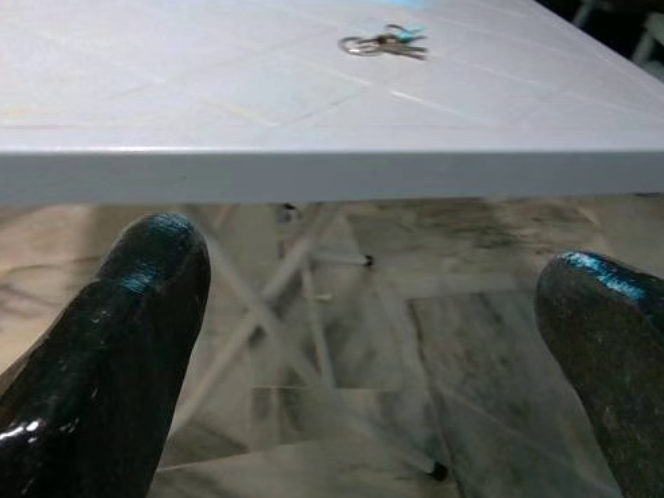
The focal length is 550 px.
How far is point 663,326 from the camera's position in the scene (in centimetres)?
7.1

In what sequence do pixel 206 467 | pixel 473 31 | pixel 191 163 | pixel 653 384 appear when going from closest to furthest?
1. pixel 653 384
2. pixel 191 163
3. pixel 473 31
4. pixel 206 467

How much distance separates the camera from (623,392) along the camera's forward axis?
0.255 ft

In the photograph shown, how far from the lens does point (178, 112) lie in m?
0.363

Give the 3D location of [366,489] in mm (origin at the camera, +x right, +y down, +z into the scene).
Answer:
(55, 386, 890)

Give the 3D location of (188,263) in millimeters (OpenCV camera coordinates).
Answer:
(-24, 2, 91)

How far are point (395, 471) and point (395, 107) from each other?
70.1 centimetres

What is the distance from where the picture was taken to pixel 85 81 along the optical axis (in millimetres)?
384

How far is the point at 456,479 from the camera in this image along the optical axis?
2.993 ft

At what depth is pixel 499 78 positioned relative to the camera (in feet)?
1.545

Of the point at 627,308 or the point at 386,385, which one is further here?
the point at 386,385

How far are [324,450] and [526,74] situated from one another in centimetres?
69.3

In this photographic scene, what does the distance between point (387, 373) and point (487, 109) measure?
28.57 inches

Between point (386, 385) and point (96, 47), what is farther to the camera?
point (386, 385)

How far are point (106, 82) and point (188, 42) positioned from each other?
0.106 meters

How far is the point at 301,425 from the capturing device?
0.959 m

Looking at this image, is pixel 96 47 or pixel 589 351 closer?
pixel 589 351

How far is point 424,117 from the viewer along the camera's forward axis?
1.282ft

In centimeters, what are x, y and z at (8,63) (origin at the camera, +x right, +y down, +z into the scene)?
(-23.2, -13.3, 39.1)

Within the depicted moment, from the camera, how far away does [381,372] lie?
1.055 m

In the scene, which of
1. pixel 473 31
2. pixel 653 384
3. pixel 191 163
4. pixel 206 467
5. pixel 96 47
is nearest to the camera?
pixel 653 384

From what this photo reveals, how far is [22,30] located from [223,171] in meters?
0.258

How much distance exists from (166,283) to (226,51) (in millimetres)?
420
